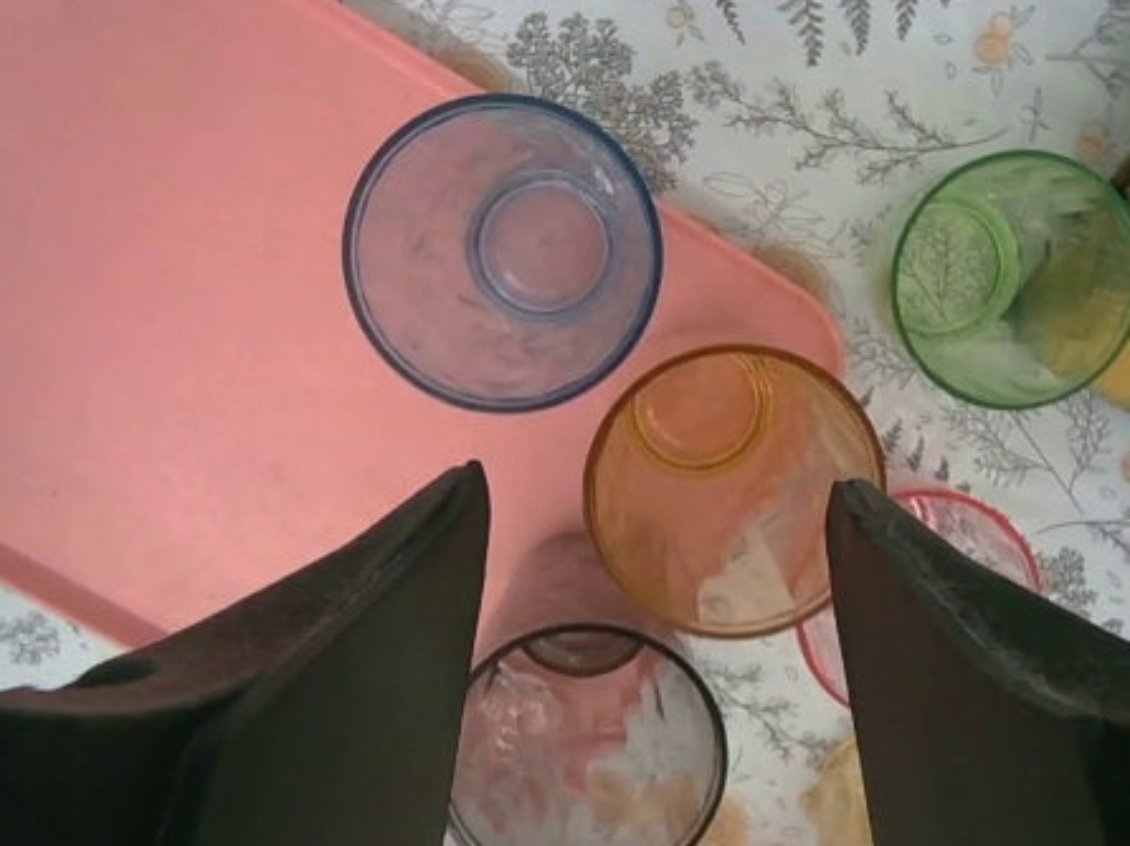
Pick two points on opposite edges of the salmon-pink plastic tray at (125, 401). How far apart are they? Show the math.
Physical span ≈ 26.9 cm
Edge pixels: (96, 626), (437, 66)
Apparent span = √((437 - 96)² + (626 - 66)²) = 656 px
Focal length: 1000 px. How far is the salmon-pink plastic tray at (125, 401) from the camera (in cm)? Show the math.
Distance from the camera = focal length · physical span / apparent span = 1000 · 26.9 / 656 = 41.0 cm
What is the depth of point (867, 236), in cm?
40.4
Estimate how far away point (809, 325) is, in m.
0.402
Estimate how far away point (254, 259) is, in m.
0.394
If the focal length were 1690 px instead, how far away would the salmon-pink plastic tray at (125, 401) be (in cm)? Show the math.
Distance from the camera = focal length · physical span / apparent span = 1690 · 26.9 / 656 = 69.3 cm
